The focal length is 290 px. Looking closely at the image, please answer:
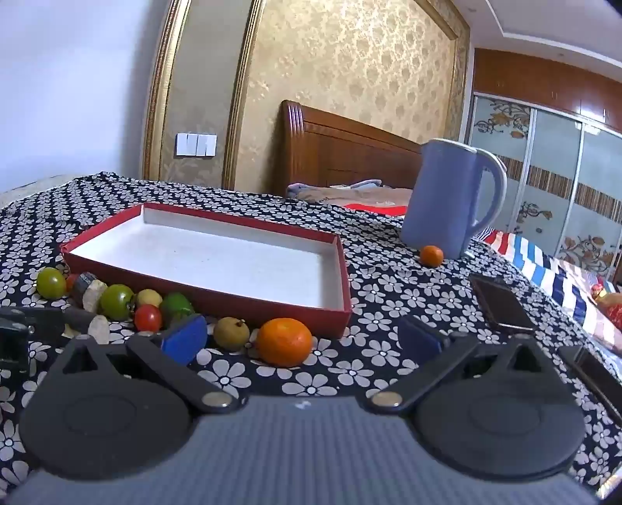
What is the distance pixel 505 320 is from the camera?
0.999 feet

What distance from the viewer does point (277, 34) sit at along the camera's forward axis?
3.700 feet

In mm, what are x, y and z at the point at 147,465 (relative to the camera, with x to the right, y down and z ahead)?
(-26, 37, 33)

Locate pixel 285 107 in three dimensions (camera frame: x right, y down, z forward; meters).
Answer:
(-0.078, -0.676, 1.291)

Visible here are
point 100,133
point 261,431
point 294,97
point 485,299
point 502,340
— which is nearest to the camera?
point 261,431

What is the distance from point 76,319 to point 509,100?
3.966 m

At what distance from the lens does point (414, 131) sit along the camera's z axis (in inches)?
84.53

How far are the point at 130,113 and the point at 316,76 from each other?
0.964 metres

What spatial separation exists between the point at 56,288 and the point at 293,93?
1.404 m

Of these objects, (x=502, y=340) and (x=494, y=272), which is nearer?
(x=502, y=340)

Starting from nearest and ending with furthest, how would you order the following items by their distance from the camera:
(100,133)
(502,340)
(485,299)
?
1. (502,340)
2. (485,299)
3. (100,133)

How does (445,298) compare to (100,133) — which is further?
(100,133)

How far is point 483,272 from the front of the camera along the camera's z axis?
1.596 ft

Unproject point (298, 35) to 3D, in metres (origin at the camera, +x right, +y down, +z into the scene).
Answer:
(-0.019, -1.084, 1.196)

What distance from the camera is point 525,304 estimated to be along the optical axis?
370 mm

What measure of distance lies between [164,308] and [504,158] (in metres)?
3.696

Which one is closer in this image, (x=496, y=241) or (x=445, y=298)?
(x=445, y=298)

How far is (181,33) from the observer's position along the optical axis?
831mm

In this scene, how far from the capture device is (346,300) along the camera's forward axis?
277mm

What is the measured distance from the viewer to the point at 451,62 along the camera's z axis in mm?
2206

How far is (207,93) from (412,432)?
125.1 centimetres

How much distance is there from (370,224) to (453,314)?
36.1cm

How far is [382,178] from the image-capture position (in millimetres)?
1843
